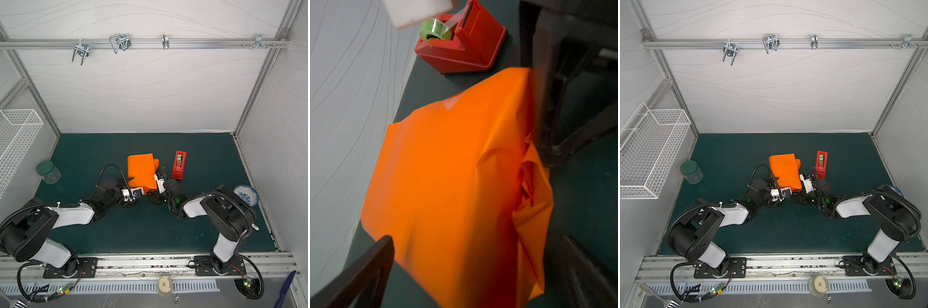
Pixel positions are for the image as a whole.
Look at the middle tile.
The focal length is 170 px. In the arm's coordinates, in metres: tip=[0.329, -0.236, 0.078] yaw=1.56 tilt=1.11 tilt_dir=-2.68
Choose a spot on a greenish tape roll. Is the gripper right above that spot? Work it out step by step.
Greenish tape roll: pixel (435, 31)
Where the gripper would land: (474, 248)
Error right in the picture ≈ -0.078 m
Error up in the picture ≈ 0.265 m
Picture right, in the arm's axes = (cos(yaw), sin(yaw)) = (cos(1.56), sin(1.56)) = (0.011, 1.000)
Picture up, in the arm's axes = (-sin(yaw), cos(yaw)) = (-1.000, 0.011)
Move = error right * picture right + error up * picture up = -0.078 * (0.011, 1.000) + 0.265 * (-1.000, 0.011) = (-0.266, -0.075) m
New position = tip + move = (0.329, -0.236) + (-0.266, -0.075) = (0.063, -0.311) m
Length of the move = sqrt((-0.266)^2 + (-0.075)^2) = 0.276 m
Lined up (within 0.02 m)? 0.276 >= 0.02, so no
